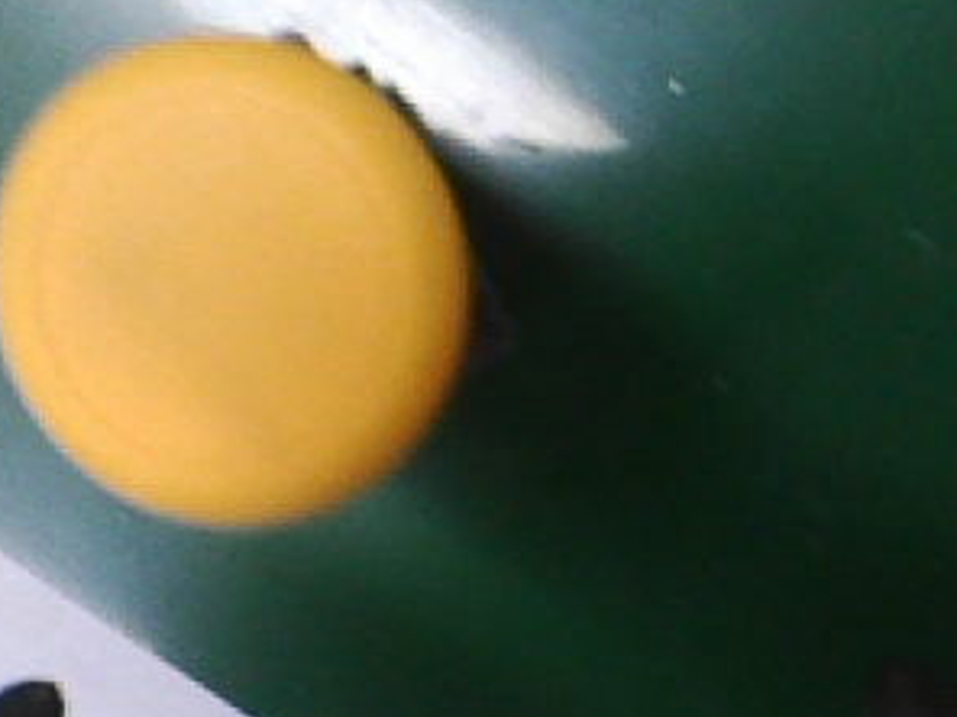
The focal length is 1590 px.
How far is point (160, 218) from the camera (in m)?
0.122
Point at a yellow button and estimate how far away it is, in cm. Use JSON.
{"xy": [227, 253], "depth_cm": 12.2}
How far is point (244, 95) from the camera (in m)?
0.121
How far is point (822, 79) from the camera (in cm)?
19.2
